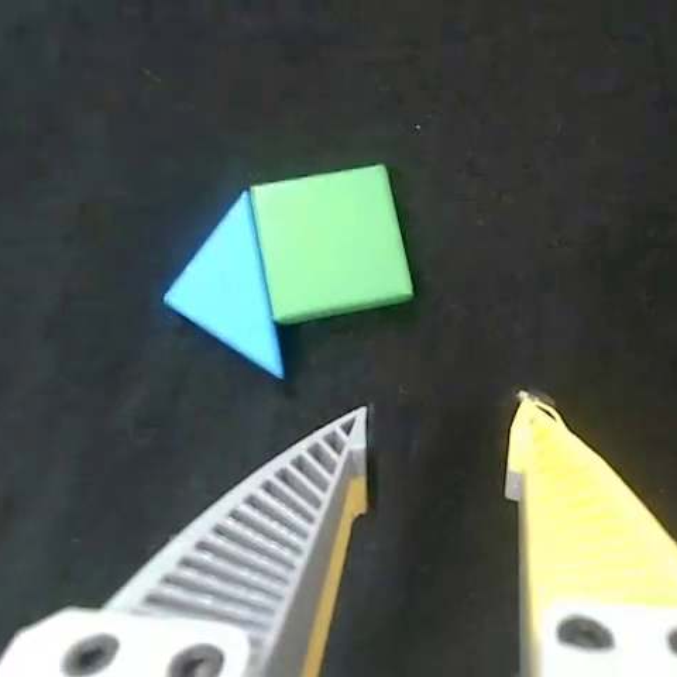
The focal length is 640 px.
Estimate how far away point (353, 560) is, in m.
0.158
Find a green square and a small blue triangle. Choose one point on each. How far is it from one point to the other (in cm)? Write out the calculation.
Green square: at (329, 243), depth ≈ 16.1 cm
Small blue triangle: at (230, 299), depth ≈ 15.7 cm
Difference across the image ≈ 2.8 cm
Depth difference = 16.1 - 15.7 = 0.4 cm
Straight-line distance = sqrt(difference across the image^2 + depth difference^2) = sqrt(2.8^2 + 0.4^2) = 2.8 cm
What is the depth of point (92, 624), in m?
0.073
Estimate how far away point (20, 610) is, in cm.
14.9
